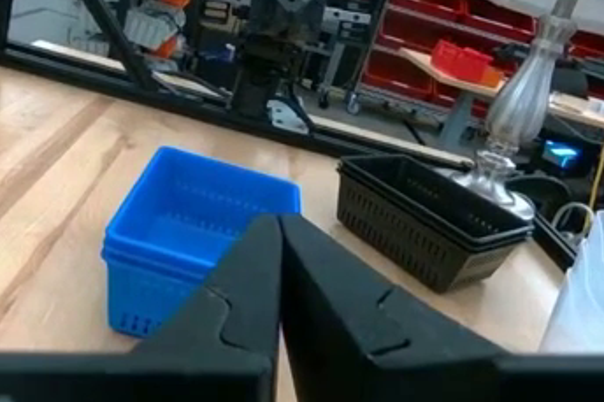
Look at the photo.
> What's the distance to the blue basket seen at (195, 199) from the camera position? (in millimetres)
448 millimetres.
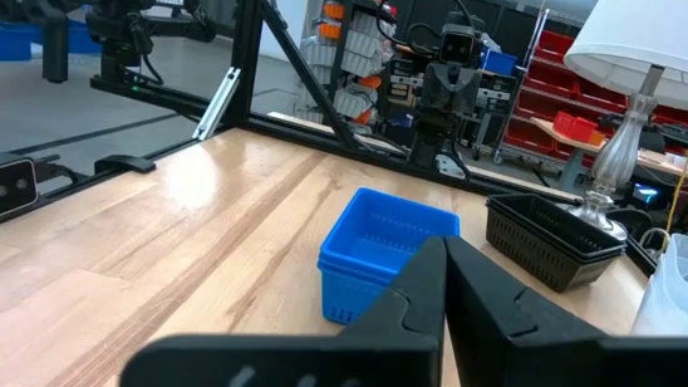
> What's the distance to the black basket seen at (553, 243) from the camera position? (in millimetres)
474 millimetres.
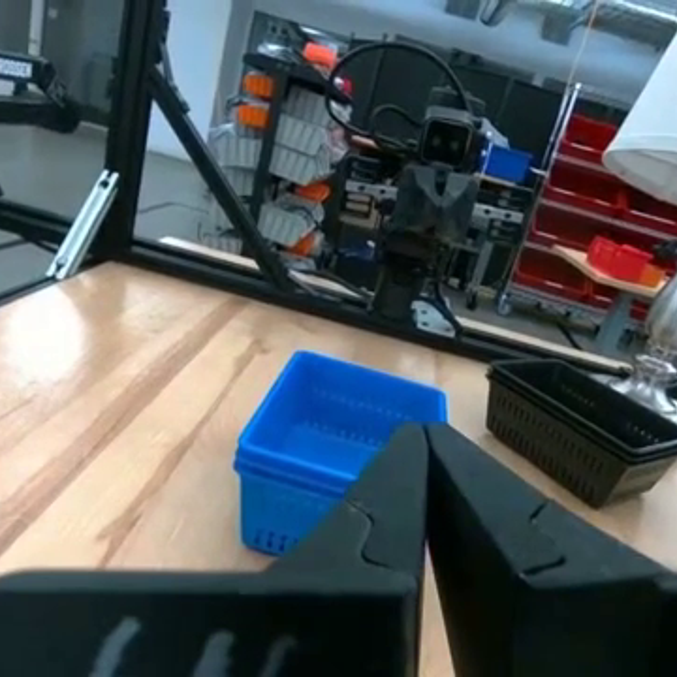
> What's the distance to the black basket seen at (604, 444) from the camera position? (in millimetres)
462 millimetres.
